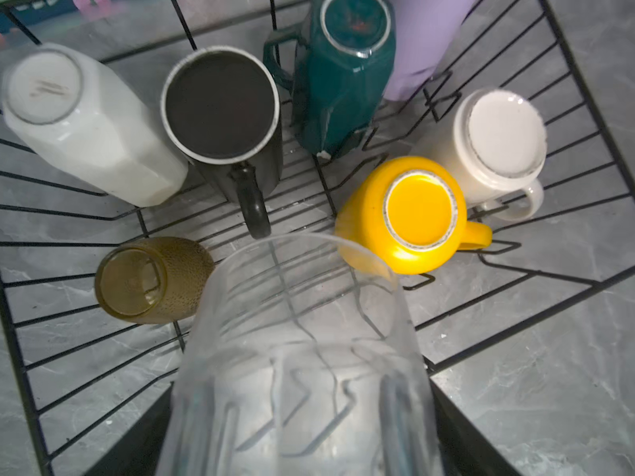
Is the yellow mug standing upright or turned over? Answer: It is turned over, with its base facing up.
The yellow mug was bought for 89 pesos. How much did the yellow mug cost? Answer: 89 pesos
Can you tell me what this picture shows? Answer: Several mugs and cups in different colours sit in a black wire rack on a grey marbled surface, with a clear plastic object in the foreground.
Guess how far the cream mug seen at (497, 140) is from the lens. (Unit: mm) Answer in JSON. Answer: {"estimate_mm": 212}
